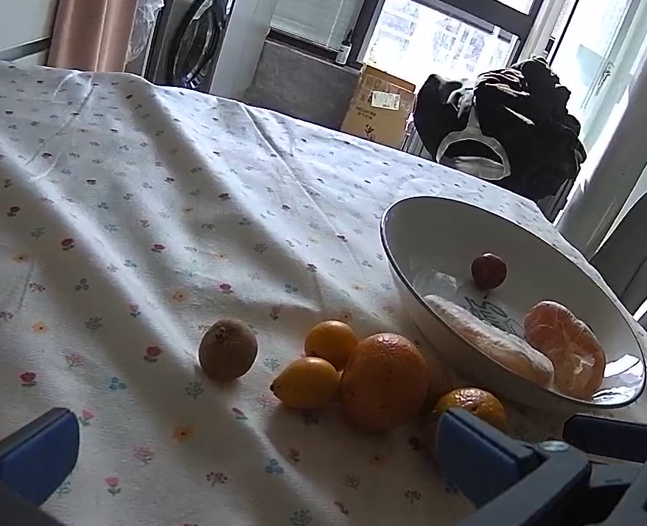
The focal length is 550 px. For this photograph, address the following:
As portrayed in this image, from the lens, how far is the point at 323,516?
0.630 feet

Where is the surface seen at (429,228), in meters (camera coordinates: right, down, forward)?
(0.076, -0.025, 0.388)

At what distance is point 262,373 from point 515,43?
2803mm

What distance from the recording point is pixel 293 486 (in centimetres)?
19.8

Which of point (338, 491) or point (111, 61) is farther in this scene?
point (111, 61)

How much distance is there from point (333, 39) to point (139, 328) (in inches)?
111.17

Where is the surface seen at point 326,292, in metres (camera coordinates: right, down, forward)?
(0.002, 0.016, 0.303)

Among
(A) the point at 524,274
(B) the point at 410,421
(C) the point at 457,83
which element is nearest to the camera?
(B) the point at 410,421

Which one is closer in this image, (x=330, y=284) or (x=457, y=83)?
(x=330, y=284)

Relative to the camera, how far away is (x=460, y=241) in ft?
1.33

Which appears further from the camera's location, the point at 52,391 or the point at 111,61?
the point at 111,61

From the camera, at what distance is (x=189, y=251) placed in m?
0.30

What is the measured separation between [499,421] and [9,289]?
0.23 meters

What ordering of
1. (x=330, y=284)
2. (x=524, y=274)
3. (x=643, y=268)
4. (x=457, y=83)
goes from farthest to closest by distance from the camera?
(x=457, y=83), (x=643, y=268), (x=524, y=274), (x=330, y=284)

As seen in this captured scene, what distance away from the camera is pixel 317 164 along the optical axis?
1.578ft

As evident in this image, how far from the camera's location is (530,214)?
0.61 m

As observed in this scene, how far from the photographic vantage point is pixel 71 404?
191mm

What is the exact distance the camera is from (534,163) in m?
1.22

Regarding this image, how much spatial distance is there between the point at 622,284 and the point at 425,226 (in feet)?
3.48

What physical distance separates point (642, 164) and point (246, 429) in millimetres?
1349

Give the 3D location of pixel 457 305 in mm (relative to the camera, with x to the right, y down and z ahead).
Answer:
(81, 25, 322)

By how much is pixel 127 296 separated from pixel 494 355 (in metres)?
0.18

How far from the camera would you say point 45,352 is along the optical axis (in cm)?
20.6
